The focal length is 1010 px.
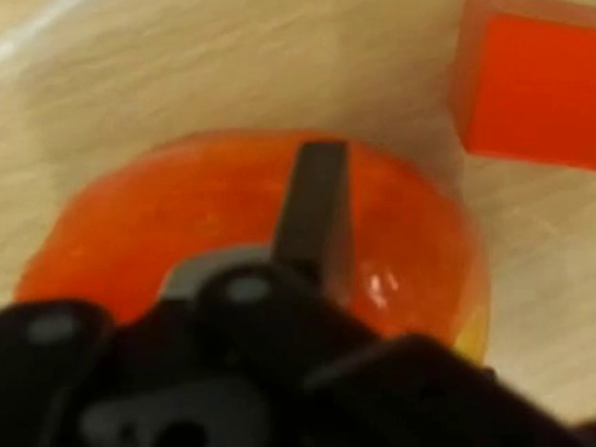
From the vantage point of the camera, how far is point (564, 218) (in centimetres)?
23.0

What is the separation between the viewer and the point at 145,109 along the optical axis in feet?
0.74

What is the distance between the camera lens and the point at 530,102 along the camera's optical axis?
18.3cm

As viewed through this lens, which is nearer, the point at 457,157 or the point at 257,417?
the point at 257,417

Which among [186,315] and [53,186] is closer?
[186,315]

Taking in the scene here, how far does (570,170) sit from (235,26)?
3.21 inches

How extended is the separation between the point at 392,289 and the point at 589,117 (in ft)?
0.16

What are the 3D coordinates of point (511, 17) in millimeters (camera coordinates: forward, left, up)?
(178, -38, 37)

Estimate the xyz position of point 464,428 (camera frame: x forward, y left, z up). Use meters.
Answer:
(0.084, -0.014, -0.017)

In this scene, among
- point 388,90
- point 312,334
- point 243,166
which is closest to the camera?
point 312,334

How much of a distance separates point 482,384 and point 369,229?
0.09 meters

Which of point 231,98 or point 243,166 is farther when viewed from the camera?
point 231,98

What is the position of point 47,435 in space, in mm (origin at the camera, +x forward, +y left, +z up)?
(95, 21, -18)

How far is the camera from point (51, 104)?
228 mm

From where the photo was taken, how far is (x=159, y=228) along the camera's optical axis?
179 millimetres

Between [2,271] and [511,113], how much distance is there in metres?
0.12

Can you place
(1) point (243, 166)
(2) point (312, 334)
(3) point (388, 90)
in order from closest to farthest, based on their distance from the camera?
1. (2) point (312, 334)
2. (1) point (243, 166)
3. (3) point (388, 90)

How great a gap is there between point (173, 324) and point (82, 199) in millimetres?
84

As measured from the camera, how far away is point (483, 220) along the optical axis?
0.23m

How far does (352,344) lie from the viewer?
100 millimetres

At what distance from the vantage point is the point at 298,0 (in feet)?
0.71

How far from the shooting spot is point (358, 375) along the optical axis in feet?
0.30
